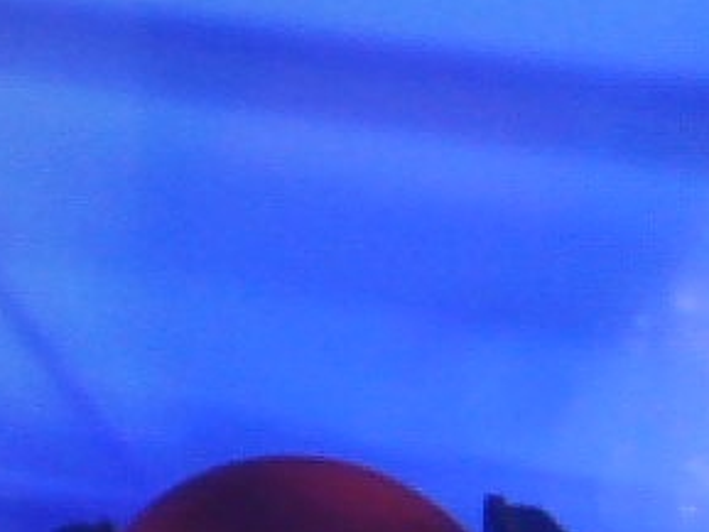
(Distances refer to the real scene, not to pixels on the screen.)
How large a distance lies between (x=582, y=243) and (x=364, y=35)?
0.026m

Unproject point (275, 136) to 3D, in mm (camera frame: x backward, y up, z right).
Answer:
(-79, 8, -5)

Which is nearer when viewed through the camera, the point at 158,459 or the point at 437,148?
the point at 437,148

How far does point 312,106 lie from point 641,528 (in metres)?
0.092

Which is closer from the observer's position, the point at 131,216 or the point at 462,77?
the point at 462,77

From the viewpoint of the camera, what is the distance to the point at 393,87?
0.071m

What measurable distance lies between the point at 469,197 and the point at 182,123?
20 millimetres

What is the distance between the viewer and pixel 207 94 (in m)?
0.076

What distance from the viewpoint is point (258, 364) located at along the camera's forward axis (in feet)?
0.392

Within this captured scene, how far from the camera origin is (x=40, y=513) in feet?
0.598

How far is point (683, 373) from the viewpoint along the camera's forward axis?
102mm

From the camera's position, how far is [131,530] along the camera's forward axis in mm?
95

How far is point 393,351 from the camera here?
0.359 ft

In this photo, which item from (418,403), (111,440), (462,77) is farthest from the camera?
(111,440)

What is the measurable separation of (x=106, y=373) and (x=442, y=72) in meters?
0.076

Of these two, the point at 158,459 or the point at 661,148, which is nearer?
the point at 661,148

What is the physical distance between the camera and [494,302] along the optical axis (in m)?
0.096

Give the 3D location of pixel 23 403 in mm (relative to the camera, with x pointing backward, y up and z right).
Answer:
(-151, -17, -42)

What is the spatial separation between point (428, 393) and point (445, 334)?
16mm

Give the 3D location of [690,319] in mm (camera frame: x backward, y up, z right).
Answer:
(-92, -4, 25)

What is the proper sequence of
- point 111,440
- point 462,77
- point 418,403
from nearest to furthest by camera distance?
point 462,77
point 418,403
point 111,440

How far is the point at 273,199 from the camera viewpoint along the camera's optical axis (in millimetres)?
87
